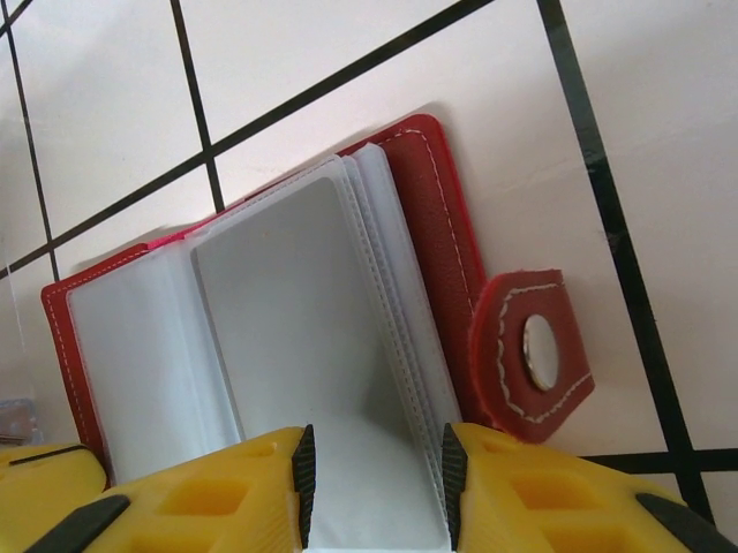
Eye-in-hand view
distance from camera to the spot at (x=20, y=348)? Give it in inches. 8.0
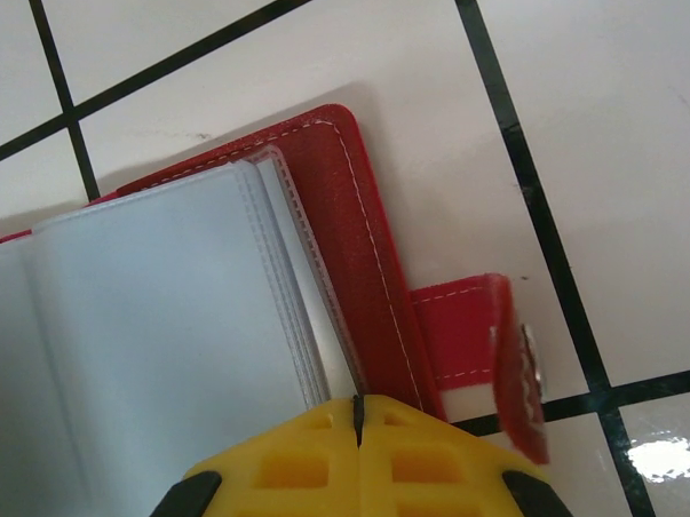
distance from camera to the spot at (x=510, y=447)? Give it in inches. 3.6
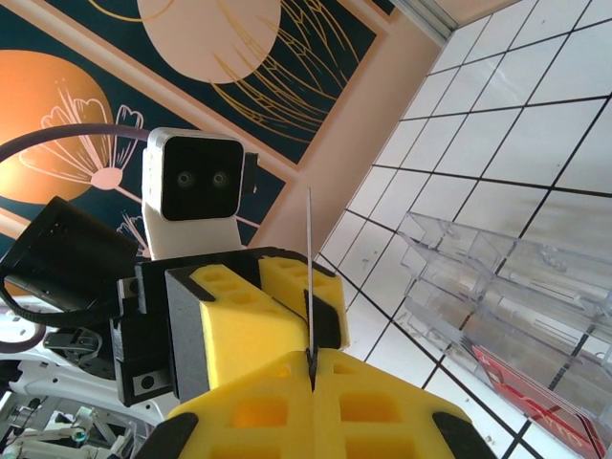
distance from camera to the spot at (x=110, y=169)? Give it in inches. 26.5
